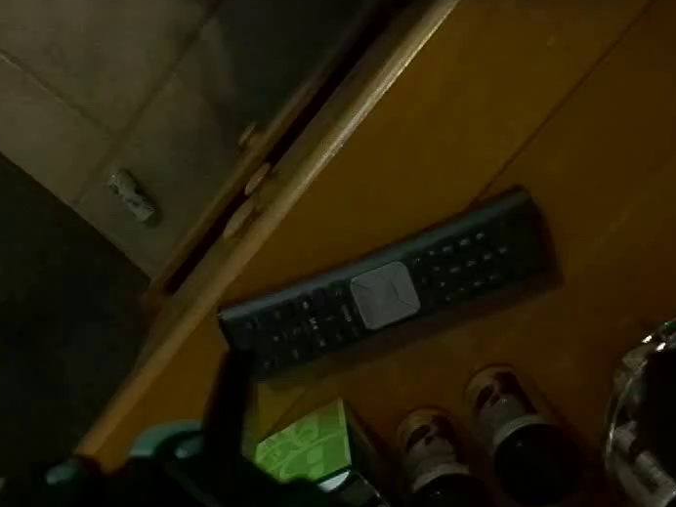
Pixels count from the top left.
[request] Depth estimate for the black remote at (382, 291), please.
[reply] 40.6cm
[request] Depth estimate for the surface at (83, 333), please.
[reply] 137.4cm
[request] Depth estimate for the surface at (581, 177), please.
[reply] 42.2cm
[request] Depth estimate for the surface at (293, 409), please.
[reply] 45.7cm
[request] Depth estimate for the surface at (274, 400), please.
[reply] 45.4cm
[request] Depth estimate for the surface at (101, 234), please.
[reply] 132.2cm
